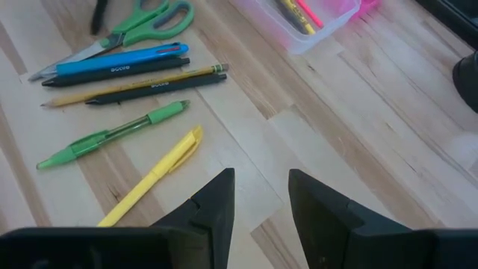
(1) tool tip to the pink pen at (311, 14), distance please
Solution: roughly 31.9 cm
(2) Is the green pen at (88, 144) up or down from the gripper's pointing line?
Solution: down
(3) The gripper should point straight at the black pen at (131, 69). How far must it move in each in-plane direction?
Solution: left 12.4 cm and up 3.2 cm
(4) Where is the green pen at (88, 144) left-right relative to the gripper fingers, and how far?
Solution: left 14.4 cm
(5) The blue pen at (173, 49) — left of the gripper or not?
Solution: yes
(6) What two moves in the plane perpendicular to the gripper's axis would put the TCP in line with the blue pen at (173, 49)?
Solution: left 8.5 cm and up 5.2 cm
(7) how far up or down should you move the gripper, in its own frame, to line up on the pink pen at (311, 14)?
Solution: up 9.9 cm
